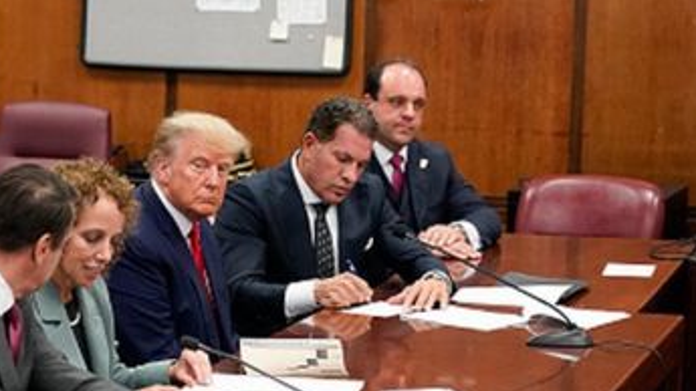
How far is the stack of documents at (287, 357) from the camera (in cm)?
418.8
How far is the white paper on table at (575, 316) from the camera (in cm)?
501.6
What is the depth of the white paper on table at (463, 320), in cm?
494.1
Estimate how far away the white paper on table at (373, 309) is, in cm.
508.4
